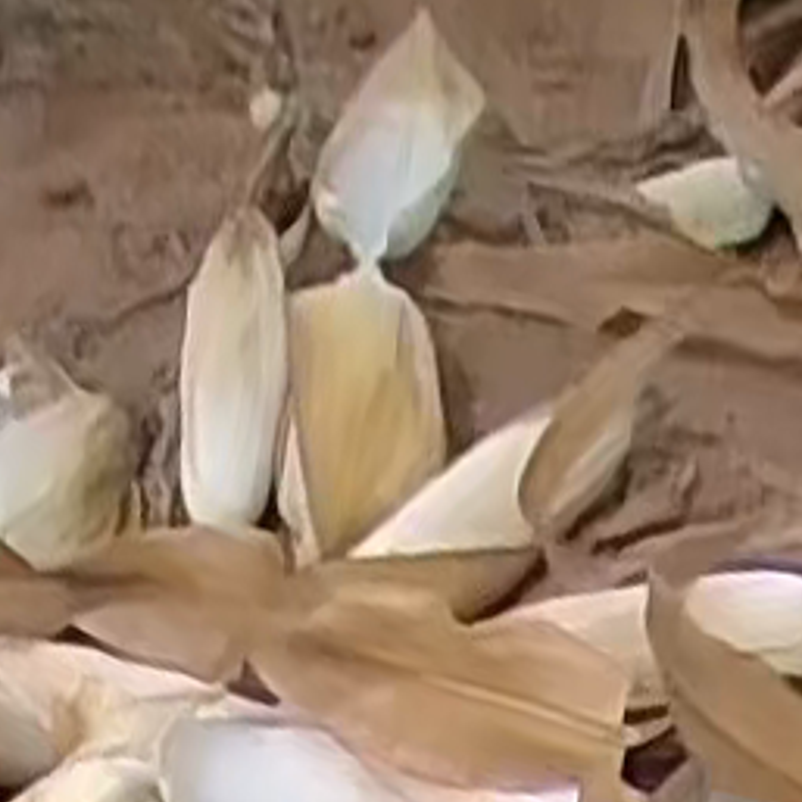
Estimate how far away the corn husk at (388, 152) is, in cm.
144.9
